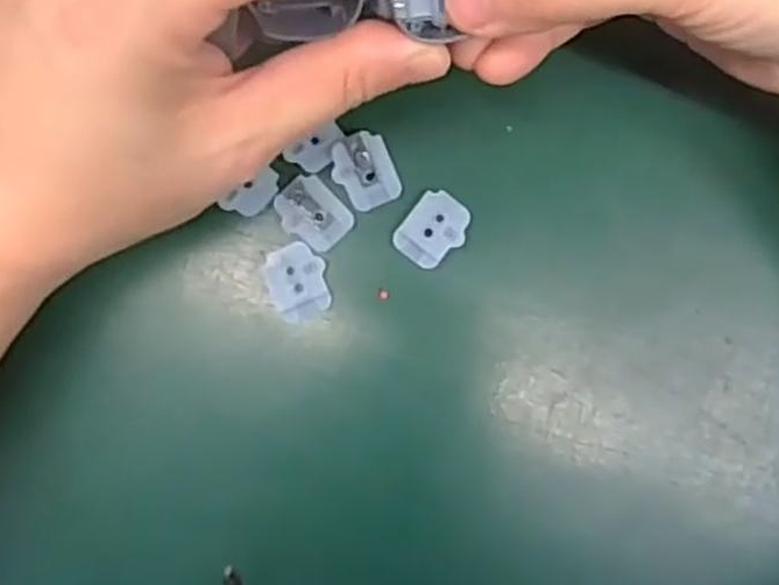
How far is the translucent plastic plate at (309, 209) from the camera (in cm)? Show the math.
Opposite edges: (284, 188), (338, 242)
Actual size ~ 2.2 cm
Size in the image = sqrt((338 - 284)**2 + (242 - 188)**2) = 76 px
Focal length ~ 860 px
Distance = focal length * actual size / size in the image = 860 * 2.2 / 76 = 24.9 cm
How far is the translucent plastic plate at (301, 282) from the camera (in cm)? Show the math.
Opposite edges: (287, 244), (308, 318)
Actual size ~ 2.2 cm
Size in the image = sqrt((308 - 287)**2 + (318 - 244)**2) = 77 px
Distance = focal length * actual size / size in the image = 860 * 2.2 / 77 = 24.6 cm
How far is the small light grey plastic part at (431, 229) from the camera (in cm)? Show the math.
Opposite edges: (458, 200), (410, 260)
Actual size ~ 2.3 cm
Size in the image = sqrt((458 - 410)**2 + (260 - 200)**2) = 77 px
Distance = focal length * actual size / size in the image = 860 * 2.3 / 77 = 25.7 cm
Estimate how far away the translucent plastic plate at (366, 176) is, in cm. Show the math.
Opposite edges: (347, 135), (379, 207)
Actual size ~ 2.3 cm
Size in the image = sqrt((379 - 347)**2 + (207 - 135)**2) = 79 px
Distance = focal length * actual size / size in the image = 860 * 2.3 / 79 = 25.0 cm
